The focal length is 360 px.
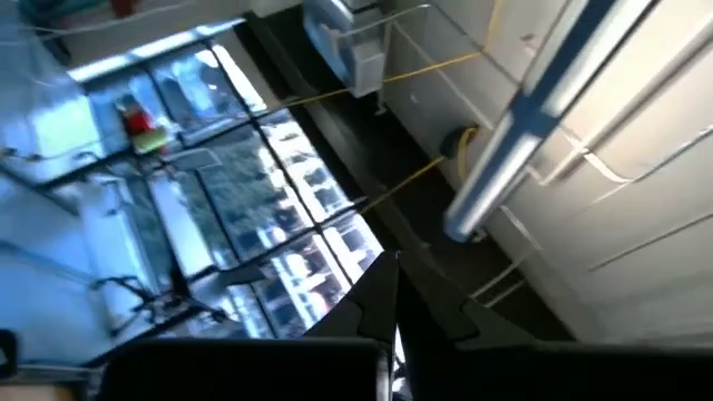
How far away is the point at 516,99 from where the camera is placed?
153.7 centimetres

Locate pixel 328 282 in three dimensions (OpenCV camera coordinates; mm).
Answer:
(-311, 768, 3537)

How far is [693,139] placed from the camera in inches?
71.69

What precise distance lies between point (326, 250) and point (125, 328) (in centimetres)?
178.5

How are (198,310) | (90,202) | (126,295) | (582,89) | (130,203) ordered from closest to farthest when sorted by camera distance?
(582,89) → (198,310) → (126,295) → (90,202) → (130,203)

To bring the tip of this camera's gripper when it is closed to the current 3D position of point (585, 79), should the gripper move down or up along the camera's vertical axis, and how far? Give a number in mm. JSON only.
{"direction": "up", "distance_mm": 458}

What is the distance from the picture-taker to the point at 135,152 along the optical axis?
7.388 feet

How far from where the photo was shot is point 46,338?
1880mm

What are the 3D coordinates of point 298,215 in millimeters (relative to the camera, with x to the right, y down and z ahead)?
(-639, 119, 3731)

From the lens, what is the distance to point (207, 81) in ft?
13.801

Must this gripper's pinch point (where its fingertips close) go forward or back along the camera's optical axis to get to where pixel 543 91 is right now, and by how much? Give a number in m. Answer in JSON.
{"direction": "forward", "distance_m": 1.265}

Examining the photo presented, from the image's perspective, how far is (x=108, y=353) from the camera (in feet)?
6.698

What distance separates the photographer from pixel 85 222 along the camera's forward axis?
285.9cm

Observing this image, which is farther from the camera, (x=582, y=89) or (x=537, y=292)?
(x=537, y=292)

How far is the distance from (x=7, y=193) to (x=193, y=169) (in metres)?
1.546

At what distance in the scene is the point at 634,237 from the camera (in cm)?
235.1

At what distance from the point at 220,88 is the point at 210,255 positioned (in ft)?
7.957

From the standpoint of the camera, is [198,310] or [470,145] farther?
[470,145]

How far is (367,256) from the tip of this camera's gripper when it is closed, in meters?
3.569

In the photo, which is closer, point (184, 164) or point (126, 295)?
point (126, 295)

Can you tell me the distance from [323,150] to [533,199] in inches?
86.01

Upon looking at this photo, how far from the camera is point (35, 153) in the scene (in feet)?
8.515

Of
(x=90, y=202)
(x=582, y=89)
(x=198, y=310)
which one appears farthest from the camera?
(x=90, y=202)

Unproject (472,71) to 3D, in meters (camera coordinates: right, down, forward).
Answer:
(0.888, -1.039, 2.822)

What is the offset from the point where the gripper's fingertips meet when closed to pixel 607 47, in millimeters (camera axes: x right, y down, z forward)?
(783, -521, 1032)

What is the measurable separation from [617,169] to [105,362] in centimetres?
322.6

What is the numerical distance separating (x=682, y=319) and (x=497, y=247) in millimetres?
1480
